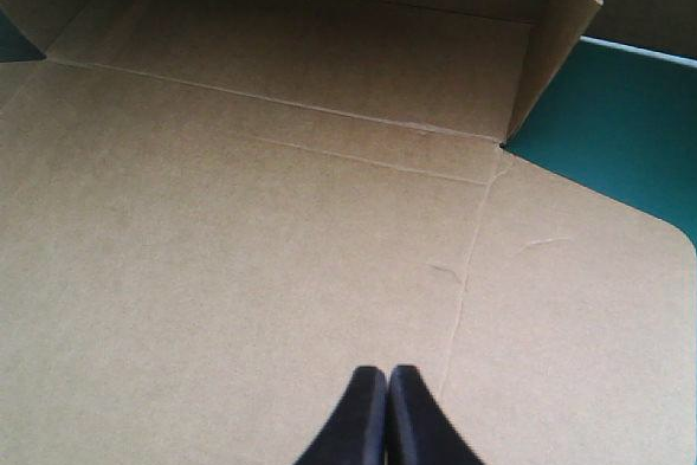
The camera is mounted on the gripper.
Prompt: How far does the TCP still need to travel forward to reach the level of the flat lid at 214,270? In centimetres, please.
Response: 15 centimetres

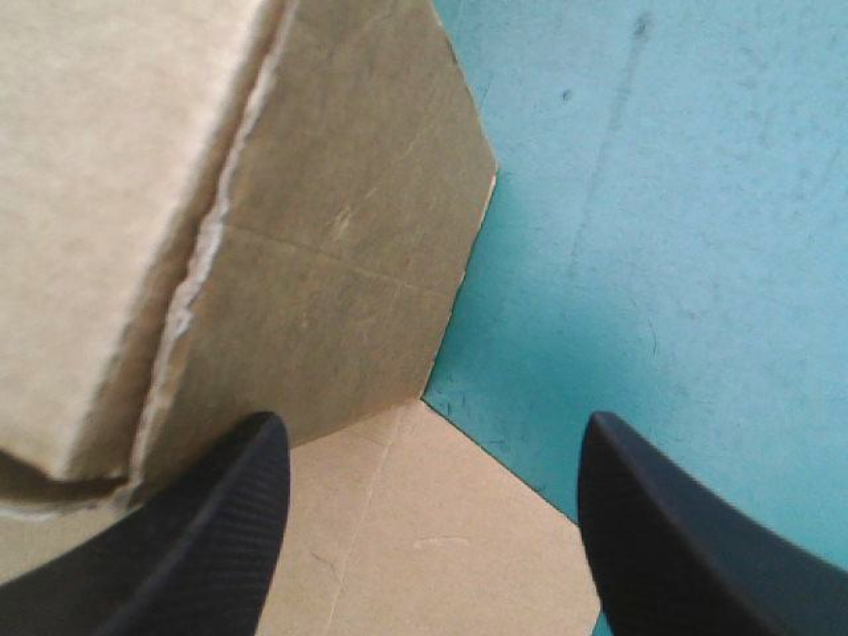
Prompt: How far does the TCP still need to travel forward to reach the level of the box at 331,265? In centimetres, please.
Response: 2 centimetres

